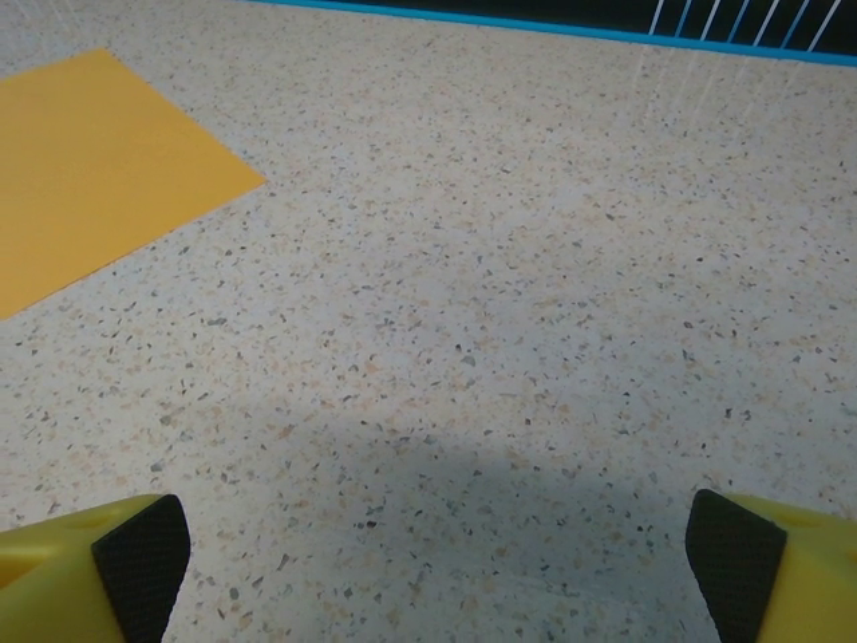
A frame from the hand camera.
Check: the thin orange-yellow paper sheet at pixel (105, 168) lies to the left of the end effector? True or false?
true
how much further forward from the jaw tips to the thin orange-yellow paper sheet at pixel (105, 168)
20.8 centimeters
